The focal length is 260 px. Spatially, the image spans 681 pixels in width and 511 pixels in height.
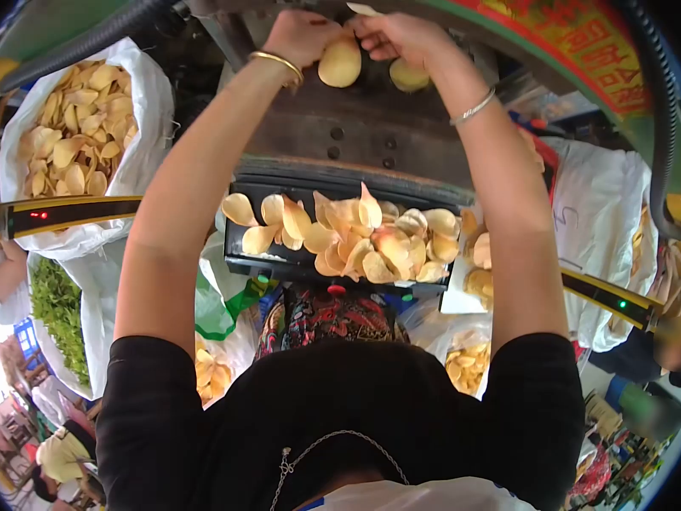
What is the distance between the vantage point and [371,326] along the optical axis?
43.5 cm

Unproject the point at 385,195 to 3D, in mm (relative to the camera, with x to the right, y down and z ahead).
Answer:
(87, -116, 497)

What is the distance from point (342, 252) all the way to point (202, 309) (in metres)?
0.41

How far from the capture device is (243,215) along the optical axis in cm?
50.6

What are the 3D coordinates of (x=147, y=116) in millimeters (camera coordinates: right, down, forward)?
(-296, -220, 282)

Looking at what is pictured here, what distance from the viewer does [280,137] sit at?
0.36 meters

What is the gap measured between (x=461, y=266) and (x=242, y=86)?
59.6cm

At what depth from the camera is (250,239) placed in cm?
51.3

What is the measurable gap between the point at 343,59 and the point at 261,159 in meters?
0.22

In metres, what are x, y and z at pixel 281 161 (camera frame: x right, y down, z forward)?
(-0.097, -0.156, 0.409)

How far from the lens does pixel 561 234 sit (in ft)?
1.53

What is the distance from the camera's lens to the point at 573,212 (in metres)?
0.42

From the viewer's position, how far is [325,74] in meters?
0.26

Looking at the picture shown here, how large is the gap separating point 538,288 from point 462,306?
19.26 inches

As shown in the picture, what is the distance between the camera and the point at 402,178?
17.01 inches

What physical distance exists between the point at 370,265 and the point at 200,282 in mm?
428

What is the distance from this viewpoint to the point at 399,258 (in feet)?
1.60
